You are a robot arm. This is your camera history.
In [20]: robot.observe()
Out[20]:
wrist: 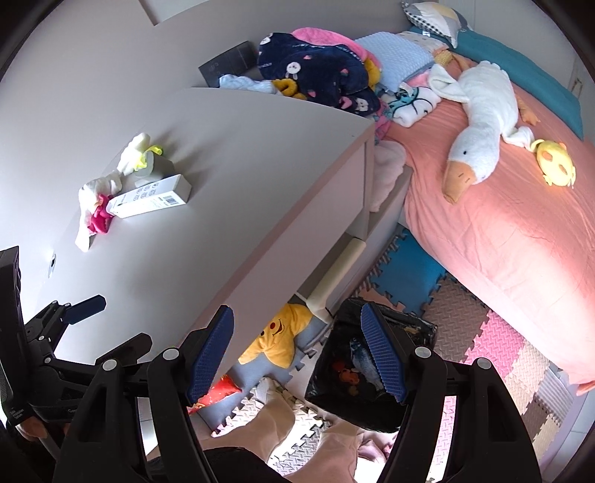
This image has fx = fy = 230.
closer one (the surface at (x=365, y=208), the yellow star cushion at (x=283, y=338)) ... the surface at (x=365, y=208)
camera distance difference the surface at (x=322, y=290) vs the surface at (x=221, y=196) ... 26.3cm
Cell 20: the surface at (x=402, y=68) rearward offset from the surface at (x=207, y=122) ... 19.0cm
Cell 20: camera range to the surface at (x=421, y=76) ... 54.1cm
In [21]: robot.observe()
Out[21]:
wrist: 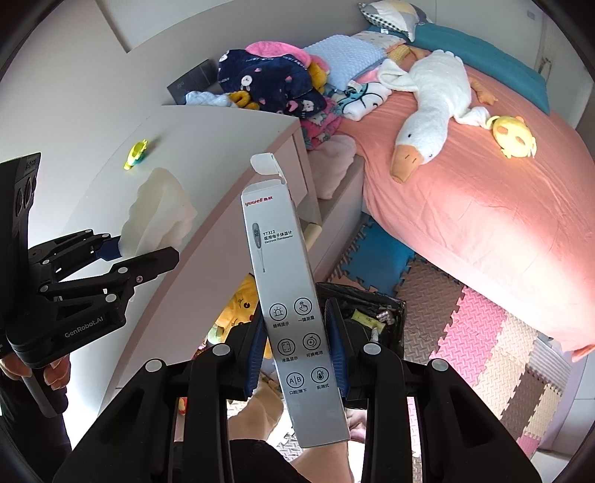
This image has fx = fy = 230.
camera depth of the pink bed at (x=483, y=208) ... 50.0cm
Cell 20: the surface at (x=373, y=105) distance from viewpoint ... 44.6cm
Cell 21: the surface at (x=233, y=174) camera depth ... 27.8cm
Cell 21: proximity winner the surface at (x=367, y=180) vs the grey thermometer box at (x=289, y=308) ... the grey thermometer box at (x=289, y=308)
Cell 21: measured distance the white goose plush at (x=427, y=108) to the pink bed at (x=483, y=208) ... 35.6cm
